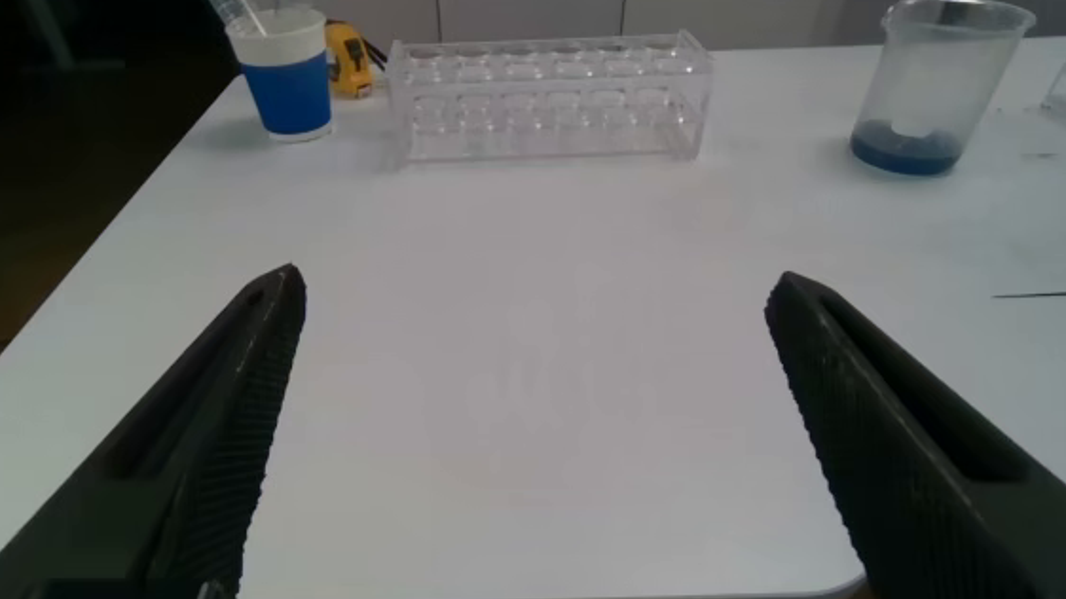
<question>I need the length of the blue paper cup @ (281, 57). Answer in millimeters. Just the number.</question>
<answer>101</answer>
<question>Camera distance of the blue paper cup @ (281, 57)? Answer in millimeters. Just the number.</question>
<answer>474</answer>
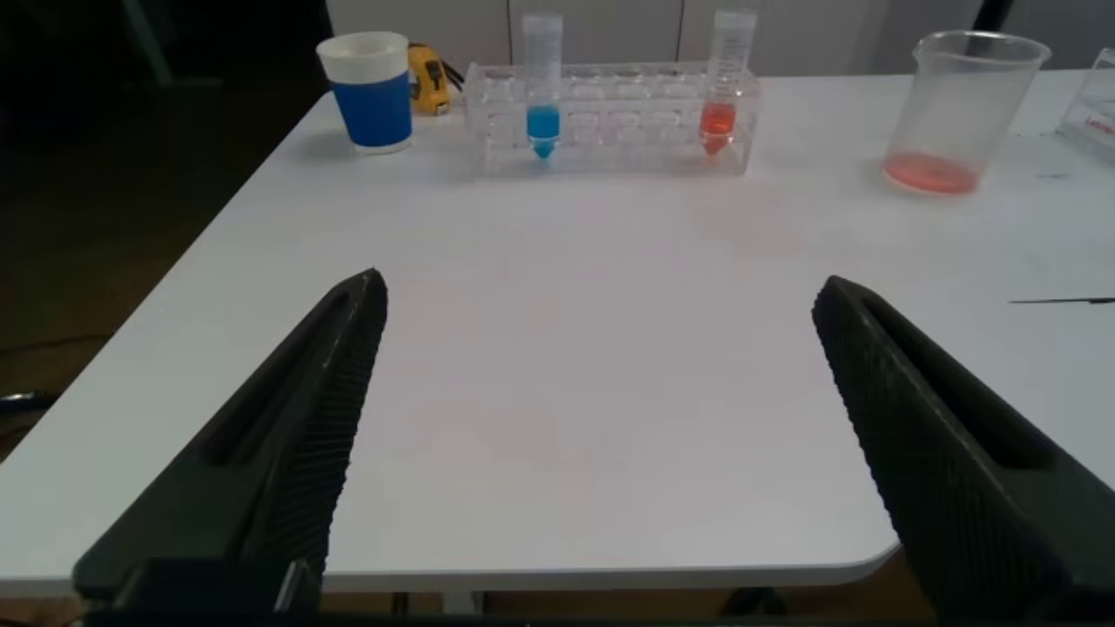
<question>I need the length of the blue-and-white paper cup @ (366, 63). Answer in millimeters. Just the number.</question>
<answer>106</answer>
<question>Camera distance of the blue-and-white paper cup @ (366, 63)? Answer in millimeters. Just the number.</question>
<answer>469</answer>
